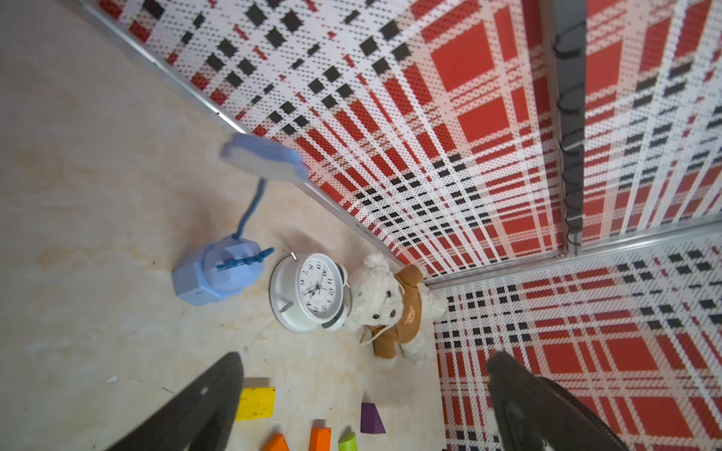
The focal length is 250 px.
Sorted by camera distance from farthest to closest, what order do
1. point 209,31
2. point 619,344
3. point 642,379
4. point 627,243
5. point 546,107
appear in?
point 627,243 > point 619,344 > point 642,379 > point 546,107 > point 209,31

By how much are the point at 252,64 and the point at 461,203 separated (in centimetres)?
50.2

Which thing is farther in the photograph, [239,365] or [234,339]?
[234,339]

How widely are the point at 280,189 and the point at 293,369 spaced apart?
27.3 centimetres

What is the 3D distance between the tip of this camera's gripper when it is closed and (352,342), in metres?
0.433

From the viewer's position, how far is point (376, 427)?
44.4cm

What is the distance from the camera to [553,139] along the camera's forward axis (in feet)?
1.451

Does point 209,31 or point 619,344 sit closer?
point 209,31

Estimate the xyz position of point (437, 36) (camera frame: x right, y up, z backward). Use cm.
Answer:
(9.6, 22.9, -33.2)

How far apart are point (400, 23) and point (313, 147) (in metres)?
0.251

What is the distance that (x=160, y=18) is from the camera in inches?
12.95

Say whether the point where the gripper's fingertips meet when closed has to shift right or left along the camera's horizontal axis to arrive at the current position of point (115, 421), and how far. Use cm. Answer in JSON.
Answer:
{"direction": "left", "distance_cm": 21.3}

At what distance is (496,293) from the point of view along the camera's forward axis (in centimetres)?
83.2

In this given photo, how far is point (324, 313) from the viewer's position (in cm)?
39.6

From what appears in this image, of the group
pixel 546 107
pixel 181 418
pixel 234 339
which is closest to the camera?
pixel 181 418

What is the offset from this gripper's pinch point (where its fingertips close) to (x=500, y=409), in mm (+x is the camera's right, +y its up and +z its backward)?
(47, -10, 8)

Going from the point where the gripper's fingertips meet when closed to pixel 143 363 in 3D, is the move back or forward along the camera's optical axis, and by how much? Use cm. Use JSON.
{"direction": "forward", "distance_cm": 14.6}

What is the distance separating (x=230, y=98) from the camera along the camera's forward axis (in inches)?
16.48

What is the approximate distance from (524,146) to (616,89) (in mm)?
132

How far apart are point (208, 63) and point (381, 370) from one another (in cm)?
60.4

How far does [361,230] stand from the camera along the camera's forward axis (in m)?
0.672

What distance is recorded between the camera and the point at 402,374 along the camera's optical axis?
60.7 centimetres

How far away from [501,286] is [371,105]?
0.712 metres

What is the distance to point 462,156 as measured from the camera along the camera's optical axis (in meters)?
0.498

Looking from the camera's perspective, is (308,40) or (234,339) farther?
(308,40)

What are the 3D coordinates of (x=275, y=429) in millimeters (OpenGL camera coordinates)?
(-114, -247, -325)

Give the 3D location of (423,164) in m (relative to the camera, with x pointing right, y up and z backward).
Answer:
(0.123, 0.114, -0.526)
